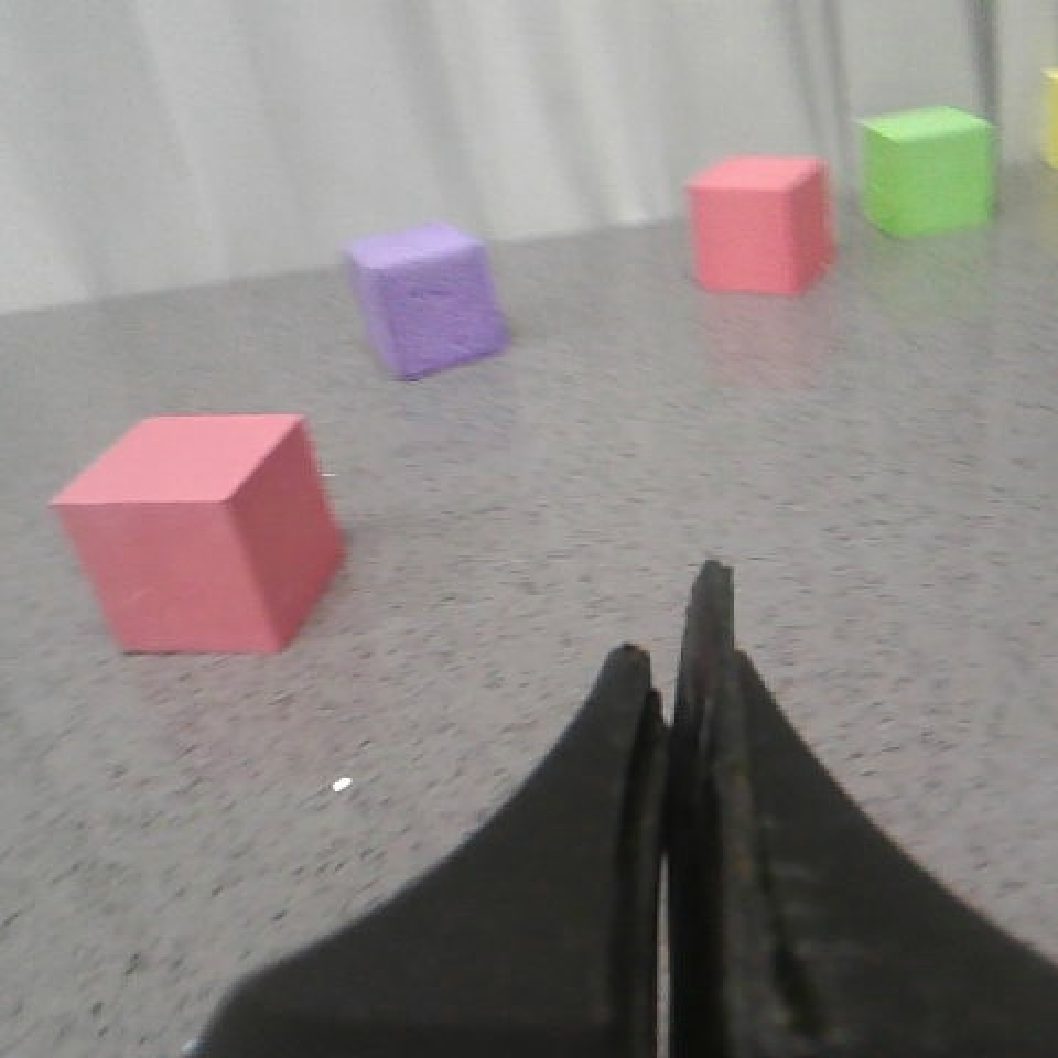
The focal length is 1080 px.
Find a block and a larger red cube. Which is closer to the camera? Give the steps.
Block: pixel (199, 527), depth: about 34.1 cm
Larger red cube: pixel (759, 208), depth: about 58.6 cm
Comparison: 34.1 < 58.6
Answer: block
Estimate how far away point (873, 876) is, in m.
0.075
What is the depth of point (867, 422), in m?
0.465
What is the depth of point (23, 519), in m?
0.470
